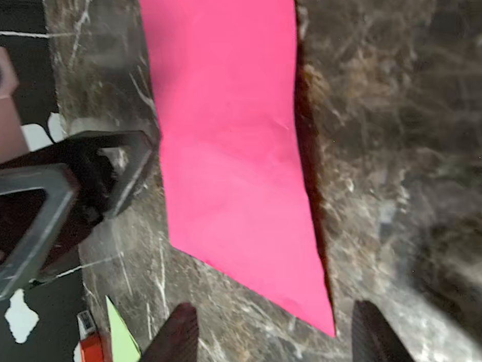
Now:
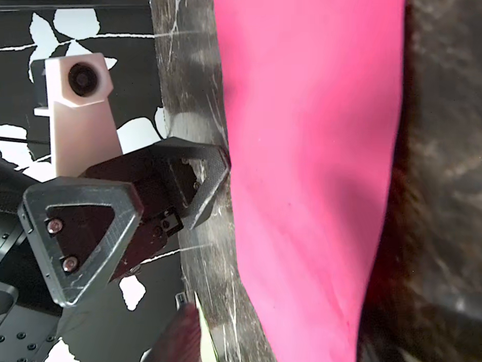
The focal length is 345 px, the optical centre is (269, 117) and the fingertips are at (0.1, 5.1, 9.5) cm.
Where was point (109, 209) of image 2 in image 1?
[39, 193]
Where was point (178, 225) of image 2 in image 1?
[99, 217]
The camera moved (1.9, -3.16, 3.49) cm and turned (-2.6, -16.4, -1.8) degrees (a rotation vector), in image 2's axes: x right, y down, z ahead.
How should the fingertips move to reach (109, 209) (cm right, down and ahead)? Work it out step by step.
Same point in image 1: (39, 193)
Lens distortion: small
Without the rotation = (39, 193) rotated by (2.6, 16.4, 1.8) degrees = (161, 163)
Shift in x = 161 - 109 = 52 px
Pixels from centre = 161 - 269 = -108 px
Depth = (focal length * move right - pixels from centre * move ahead) / shift = (345 * 1.9 - (-108) * 3.49) / 52 = (655.5 - (-376.92)) / 52 = 1032.42 / 52 = 19.9 cm
Right of the camera ~ -9.2 cm
Down from the camera ~ 4.9 cm
Offset = (right, down, depth) - fingertips = (-9.2, 4.9, 19.9) - (0.1, 5.1, 9.5) = (-9.3, -0.2, 10.4) cm
If I closed now, would that point be between the fingertips? no
